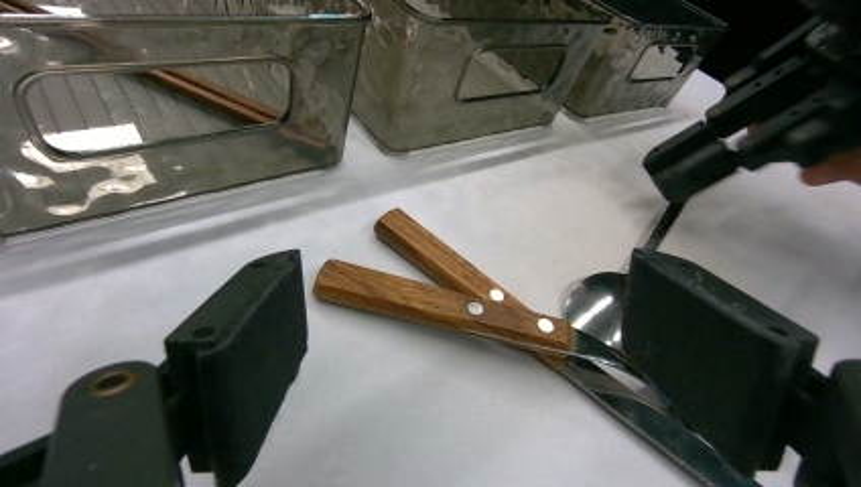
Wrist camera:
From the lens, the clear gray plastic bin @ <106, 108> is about 20.7 cm away.
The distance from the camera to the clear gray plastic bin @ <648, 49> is 32.1 cm.
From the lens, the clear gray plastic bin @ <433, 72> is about 21.5 cm away.
